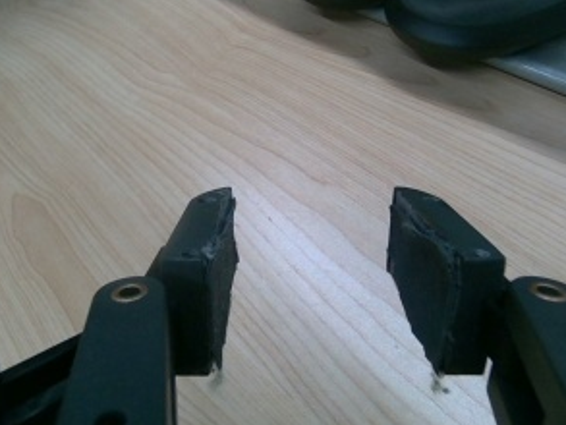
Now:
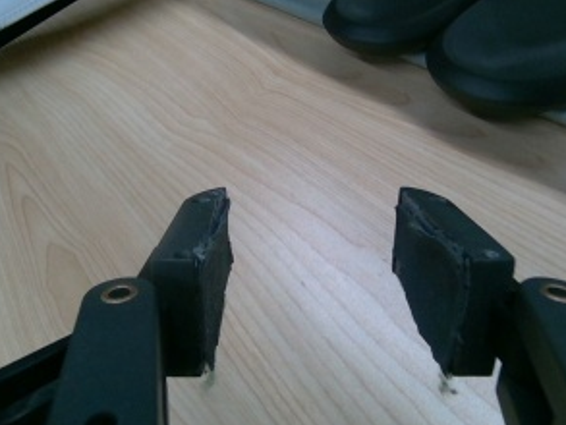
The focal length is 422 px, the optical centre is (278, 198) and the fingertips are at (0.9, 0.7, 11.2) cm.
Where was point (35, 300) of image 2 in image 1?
[2, 247]
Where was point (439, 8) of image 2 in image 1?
out of view
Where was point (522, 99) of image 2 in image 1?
[474, 44]
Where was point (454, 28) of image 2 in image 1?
out of view
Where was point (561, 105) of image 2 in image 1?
[505, 50]
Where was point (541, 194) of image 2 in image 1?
[488, 132]
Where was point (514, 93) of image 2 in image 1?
[467, 39]
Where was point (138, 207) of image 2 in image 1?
[105, 157]
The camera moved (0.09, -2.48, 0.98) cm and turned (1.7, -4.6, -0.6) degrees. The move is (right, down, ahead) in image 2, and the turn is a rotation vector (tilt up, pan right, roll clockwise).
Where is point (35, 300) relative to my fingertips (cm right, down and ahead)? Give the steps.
In image 1: (2, 247)
Lens distortion: small
Without the rotation = (2, 247) rotated by (-1.7, 4.6, 0.6) degrees = (47, 255)
Shift in y = 255 - 300 = -45 px
Pixels from centre = 255 - 198 = 57 px
Depth = (focal length * move down - pixels from centre * move ahead) / shift = (422 * (-2.48) - 57 * 0.98) / (-45) = (-1046.56 - 55.86) / (-45) = -1102.42 / (-45) = 24.5 cm
Right of the camera ~ -14.3 cm
Down from the camera ~ 6.0 cm
From the fingertips = (right, down, depth) - fingertips = (-14.3, 6.0, 24.5) - (0.9, 0.7, 11.2) = (-15.2, 5.3, 13.3) cm
Between the fingers? no
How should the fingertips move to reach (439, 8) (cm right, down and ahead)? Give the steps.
In image 1: out of view, so can't triangulate
Estimated depth ~ 24.6 cm
Right of the camera ~ 9.5 cm
Down from the camera ~ -11.2 cm
From the fingertips = (right, down, depth) - fingertips = (9.5, -11.2, 24.6) - (0.9, 0.7, 11.2) = (8.6, -11.9, 13.4) cm
Between the fingers? no
